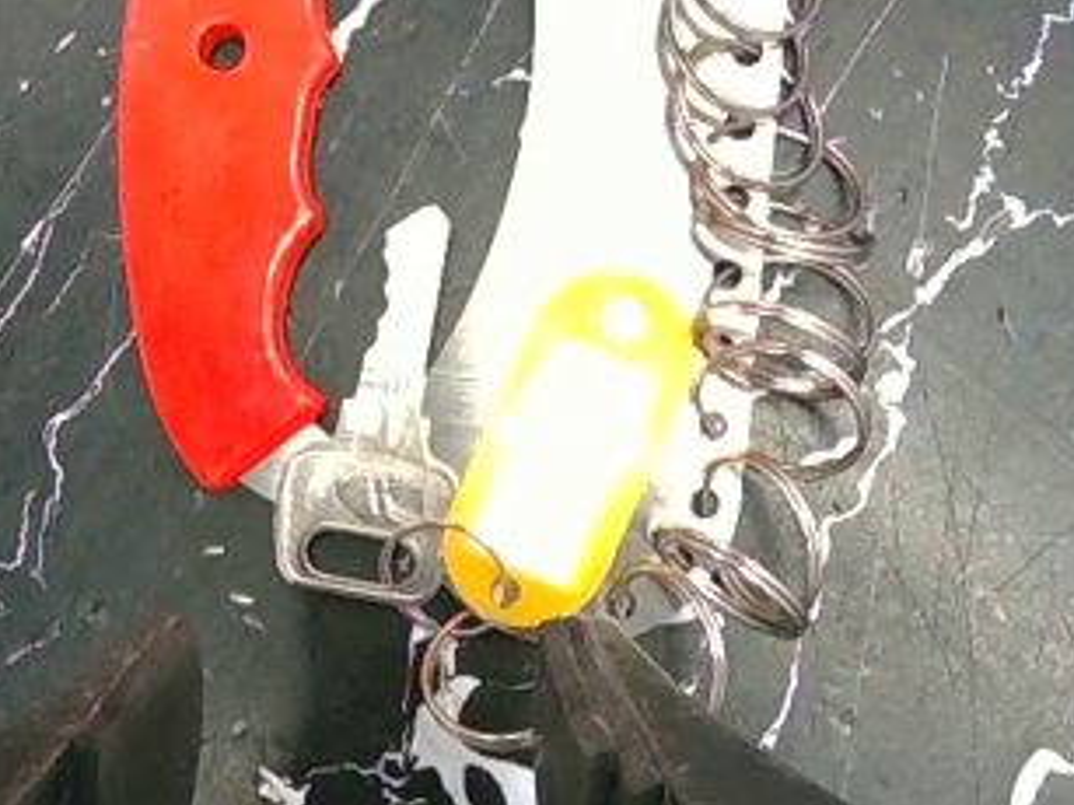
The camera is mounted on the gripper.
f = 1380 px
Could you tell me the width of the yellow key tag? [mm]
21 millimetres

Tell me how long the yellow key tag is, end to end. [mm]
48 millimetres

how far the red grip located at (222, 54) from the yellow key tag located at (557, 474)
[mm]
75 millimetres

